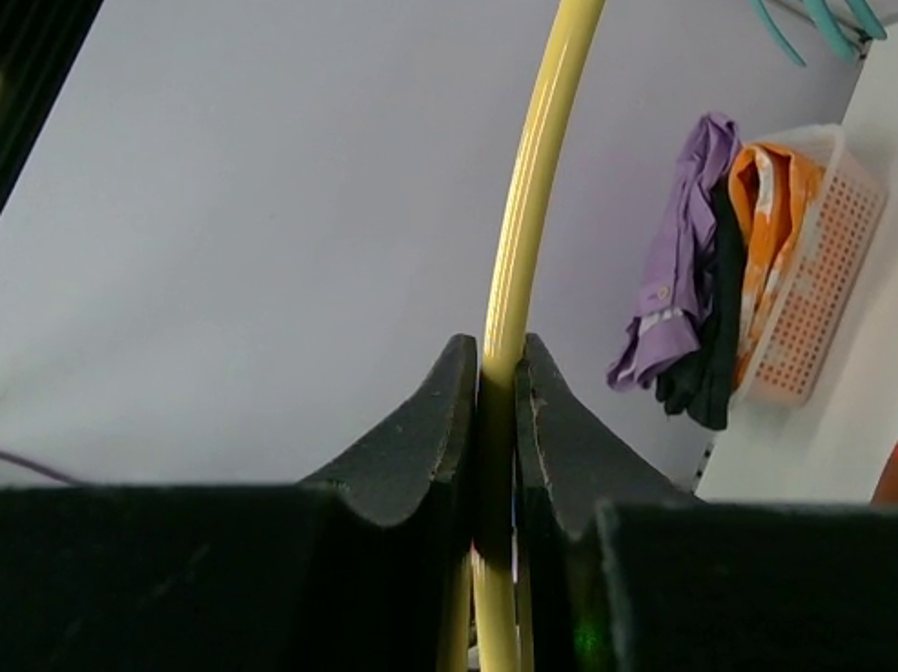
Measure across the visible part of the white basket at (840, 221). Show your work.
Physical size ≈ 31.2 cm
Opposite edges: (799, 404), (828, 127)
Size in pixels = sqrt((828 - 799)^2 + (404 - 127)^2) = 279 px
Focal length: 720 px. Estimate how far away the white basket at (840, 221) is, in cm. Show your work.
Depth = focal length * physical size / size in pixels = 720 * 31.2 / 279 = 80.5 cm
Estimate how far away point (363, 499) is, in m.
0.064
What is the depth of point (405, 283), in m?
0.934
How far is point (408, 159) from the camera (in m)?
0.927
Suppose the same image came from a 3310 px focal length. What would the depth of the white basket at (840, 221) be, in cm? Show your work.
Depth = focal length * physical size / size in pixels = 3310 * 31.2 / 279 = 370.2 cm
